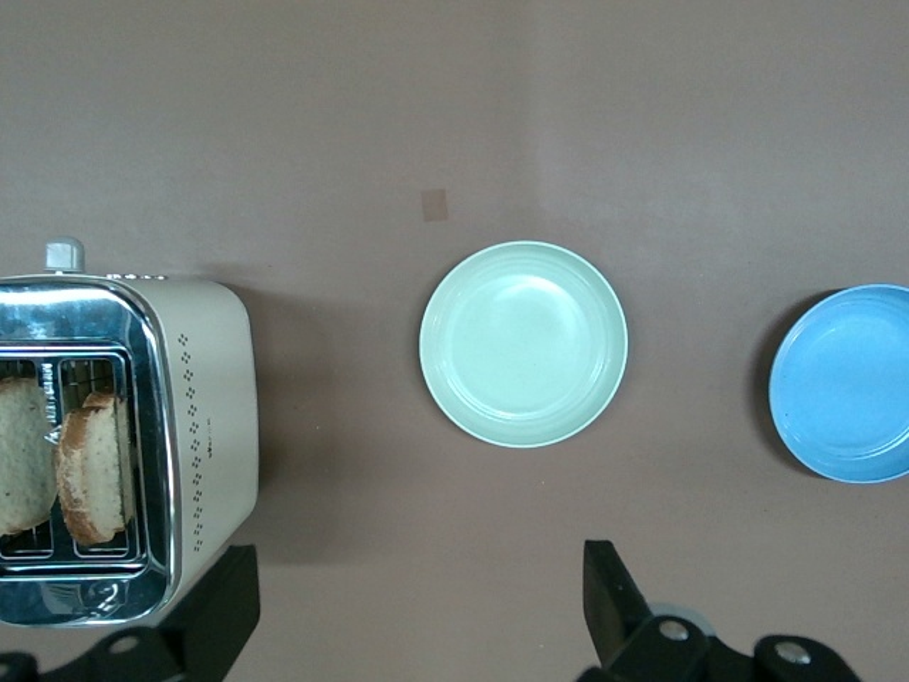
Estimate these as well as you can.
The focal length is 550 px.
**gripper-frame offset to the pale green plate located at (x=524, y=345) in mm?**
74 right, 30 up, 381 forward

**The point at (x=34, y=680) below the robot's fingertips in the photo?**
yes

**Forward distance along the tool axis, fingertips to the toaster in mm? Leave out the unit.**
250

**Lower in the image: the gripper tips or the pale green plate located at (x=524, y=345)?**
the gripper tips

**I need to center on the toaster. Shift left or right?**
left

